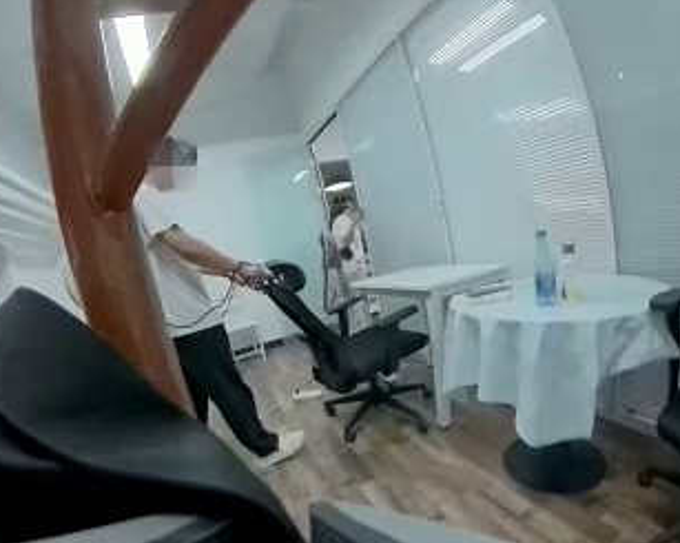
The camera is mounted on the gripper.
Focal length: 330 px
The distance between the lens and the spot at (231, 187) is 3.75 m.
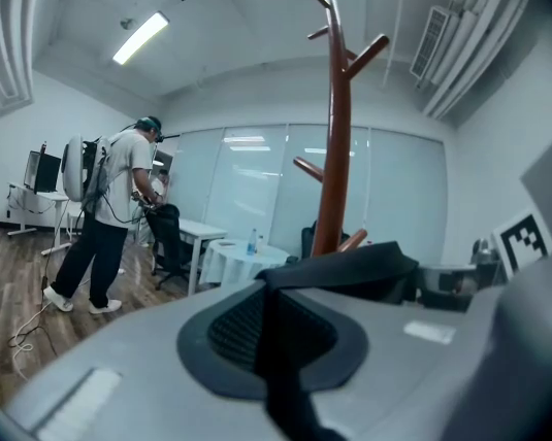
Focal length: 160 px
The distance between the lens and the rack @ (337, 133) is 0.18 m.
